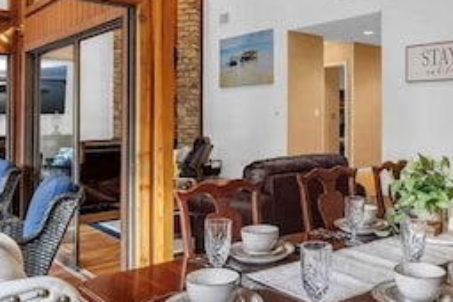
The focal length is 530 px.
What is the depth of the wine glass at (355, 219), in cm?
221.9
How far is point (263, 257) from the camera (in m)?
1.98
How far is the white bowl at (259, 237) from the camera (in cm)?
202.0
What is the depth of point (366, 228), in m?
2.38
